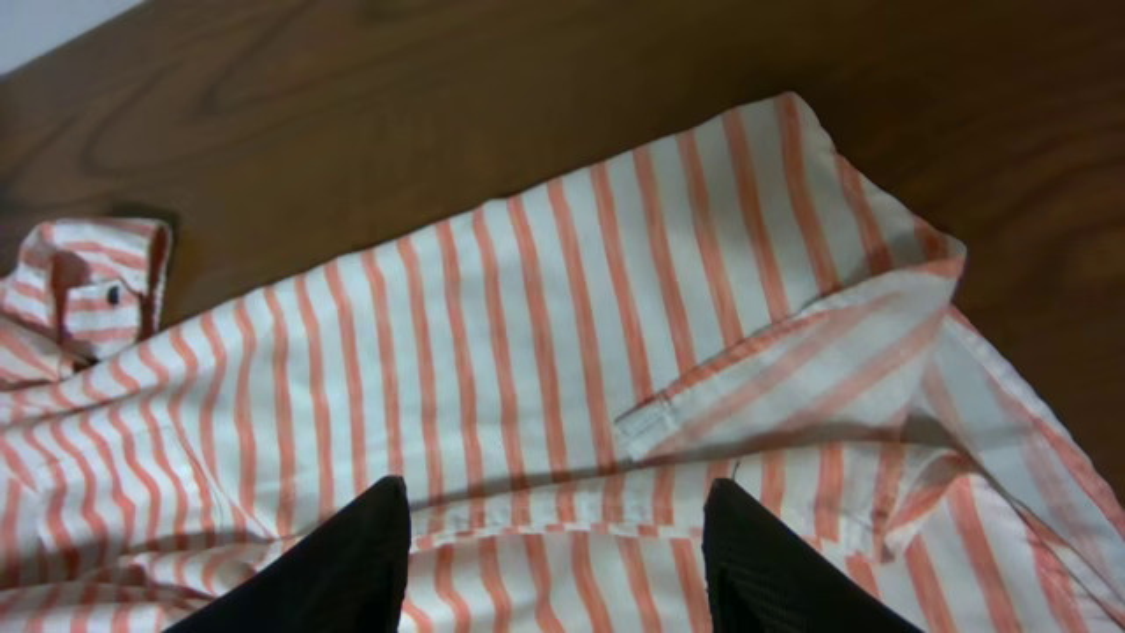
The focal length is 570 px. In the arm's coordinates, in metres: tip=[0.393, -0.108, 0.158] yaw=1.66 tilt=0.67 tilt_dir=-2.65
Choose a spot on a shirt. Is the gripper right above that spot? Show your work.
Shirt: at (674, 324)
Spot straight below the gripper: (669, 461)
Gap right in the picture: about 0.003 m
Gap up in the picture: about 0.060 m
Picture right, in the arm's axes = (cos(yaw), sin(yaw)) = (cos(1.66), sin(1.66)) = (-0.089, 0.996)
Picture up, in the arm's axes = (-sin(yaw), cos(yaw)) = (-0.996, -0.089)
Move = gap right * picture right + gap up * picture up = 0.003 * (-0.089, 0.996) + 0.060 * (-0.996, -0.089) = (-0.060, -0.002) m
Goal = tip + move = (0.393, -0.108) + (-0.060, -0.002) = (0.333, -0.110) m
Length of the move = sqrt((-0.060)^2 + (-0.002)^2) = 0.060 m
Lined up (within 0.02 m)? 0.060 >= 0.02, so no
